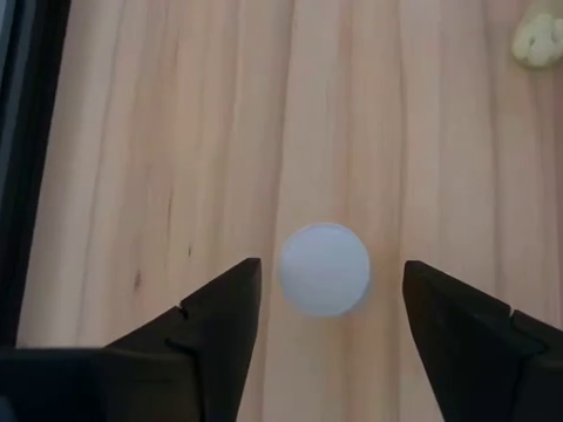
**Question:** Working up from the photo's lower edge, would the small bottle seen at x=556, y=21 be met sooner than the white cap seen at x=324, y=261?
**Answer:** No

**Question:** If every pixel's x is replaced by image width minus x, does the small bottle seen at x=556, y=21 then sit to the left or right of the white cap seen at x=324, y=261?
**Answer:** Left

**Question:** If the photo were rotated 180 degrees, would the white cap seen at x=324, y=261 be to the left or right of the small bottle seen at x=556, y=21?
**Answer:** Right

